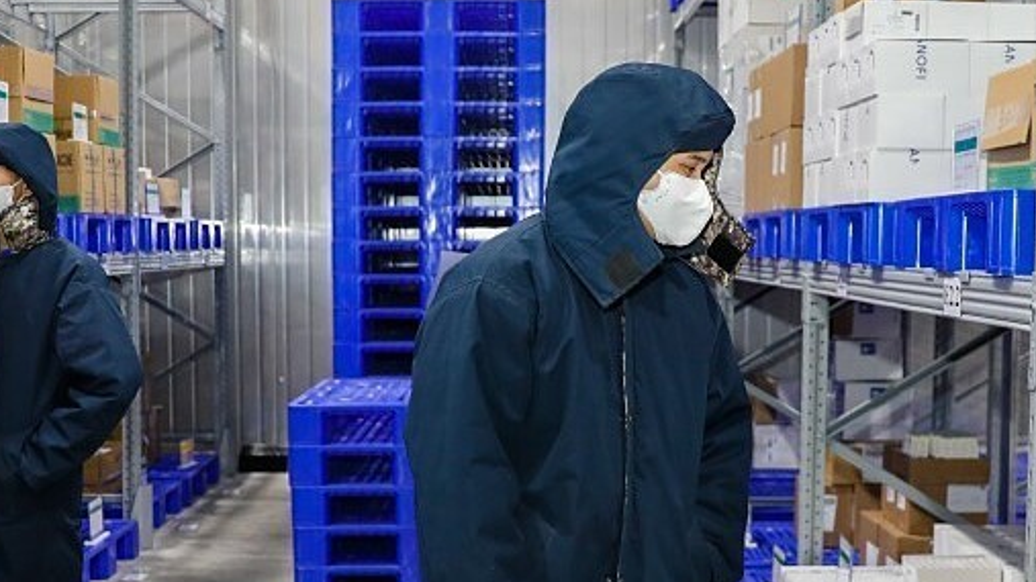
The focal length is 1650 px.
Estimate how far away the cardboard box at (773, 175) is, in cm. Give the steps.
Opposite edges: (774, 131), (774, 211)
Actual span ≈ 33.9 cm
Span in the image = 211 - 131 = 80 px
Depth = focal length · actual span / span in the image = 1650 · 33.9 / 80 = 699.2 cm
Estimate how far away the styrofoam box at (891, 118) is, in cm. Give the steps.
Opposite edges: (841, 124), (953, 119)
Actual span ≈ 35.6 cm
Span in the image = √((953 - 841)² + (124 - 119)²) = 112 px
Depth = focal length · actual span / span in the image = 1650 · 35.6 / 112 = 524.5 cm
